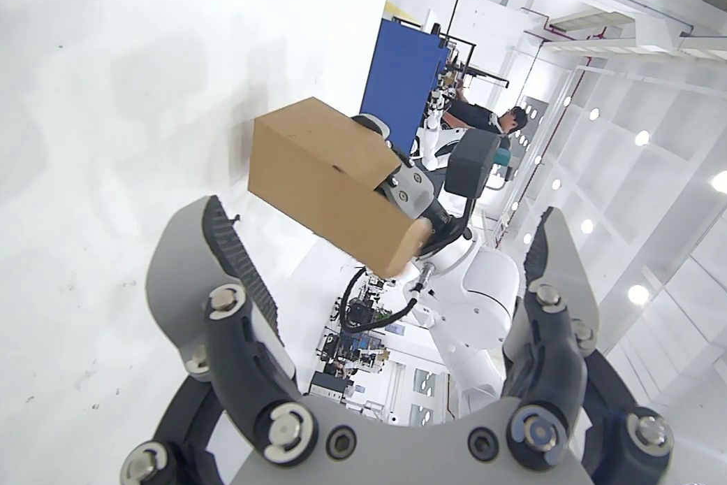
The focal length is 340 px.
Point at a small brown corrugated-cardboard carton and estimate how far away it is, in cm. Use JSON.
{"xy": [319, 167], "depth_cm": 28.7}
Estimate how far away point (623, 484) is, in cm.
6.1
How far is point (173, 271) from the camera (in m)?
0.08
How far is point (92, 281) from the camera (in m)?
0.19
